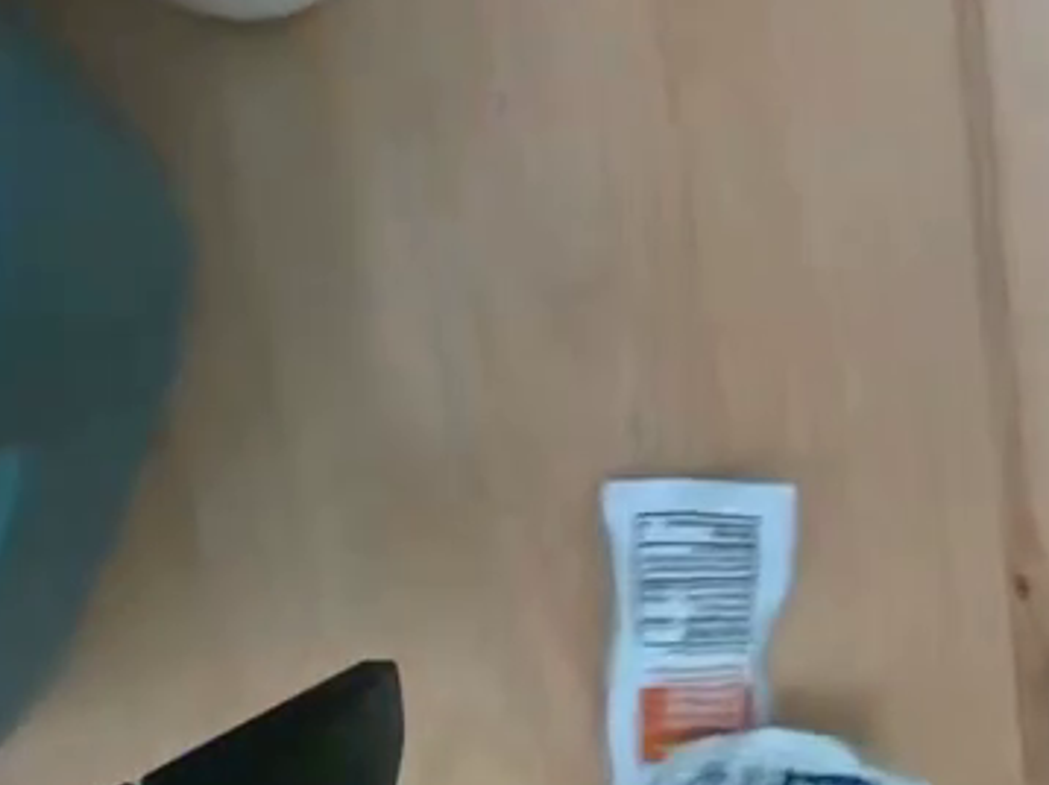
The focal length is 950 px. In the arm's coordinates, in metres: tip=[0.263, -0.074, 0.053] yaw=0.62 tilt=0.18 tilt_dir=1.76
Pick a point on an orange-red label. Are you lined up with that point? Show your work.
Orange-red label: at (690, 713)
Where the gripper would land: (669, 568)
Gap right in the picture ≈ 0.004 m
Gap up in the picture ≈ -0.027 m
Picture right, in the arm's axes = (cos(yaw), sin(yaw)) = (cos(0.62), sin(0.62)) = (0.814, 0.581)
Picture up, in the arm's axes = (-sin(yaw), cos(yaw)) = (-0.581, 0.814)
Move = gap right * picture right + gap up * picture up = 0.004 * (0.814, 0.581) + (-0.027) * (-0.581, 0.814) = (0.019, -0.020) m
New position = tip + move = (0.263, -0.074) + (0.019, -0.020) = (0.282, -0.094) m
Distance to move = sqrt(0.019^2 + (-0.020)^2) = 0.028 m
Lined up (within 0.02 m)? 0.028 >= 0.02, so no
